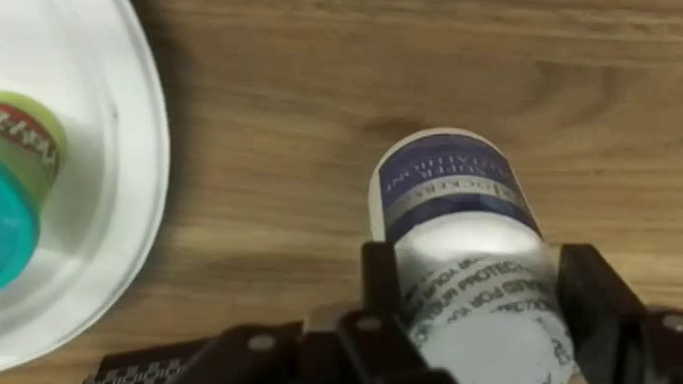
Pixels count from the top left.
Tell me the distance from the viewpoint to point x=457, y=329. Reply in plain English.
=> Measured from the camera, point x=457, y=329 is 15.2 centimeters away.
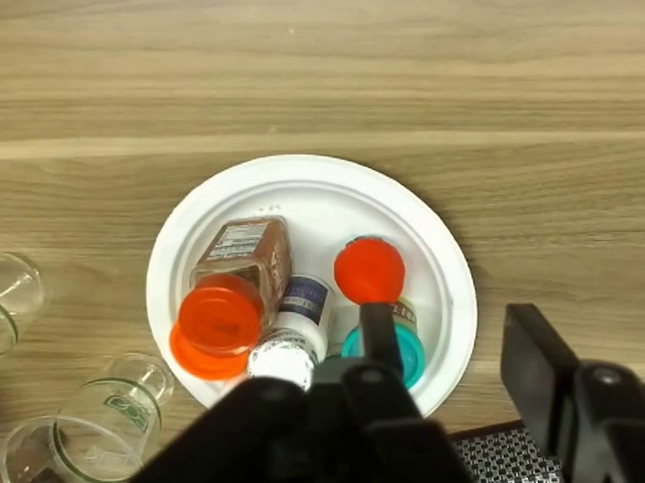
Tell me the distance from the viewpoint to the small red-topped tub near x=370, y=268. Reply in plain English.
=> Measured from the camera, the small red-topped tub near x=370, y=268 is 40.2 centimeters away.
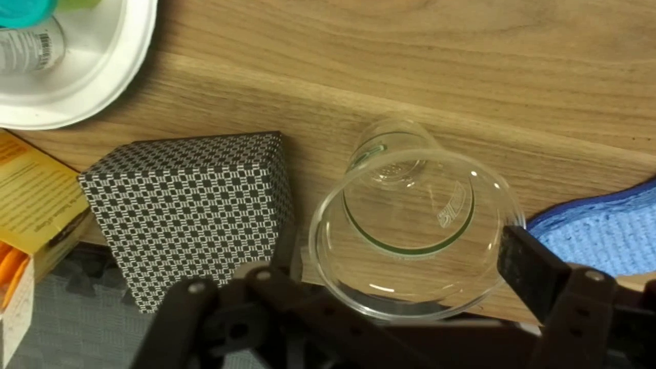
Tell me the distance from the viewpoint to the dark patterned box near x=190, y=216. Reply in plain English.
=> Measured from the camera, the dark patterned box near x=190, y=216 is 22.5 centimeters away.
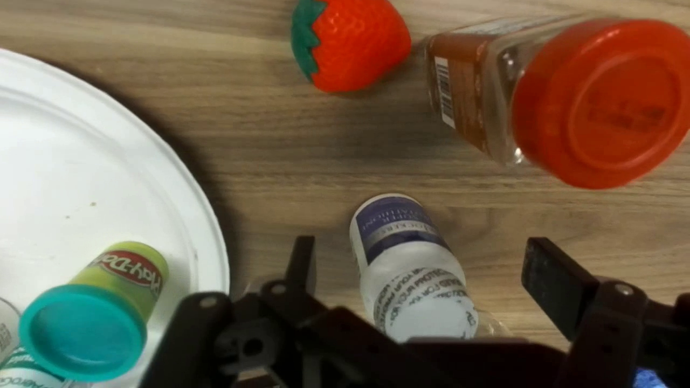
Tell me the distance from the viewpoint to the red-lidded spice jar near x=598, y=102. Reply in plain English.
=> Measured from the camera, the red-lidded spice jar near x=598, y=102 is 9.8 centimeters away.
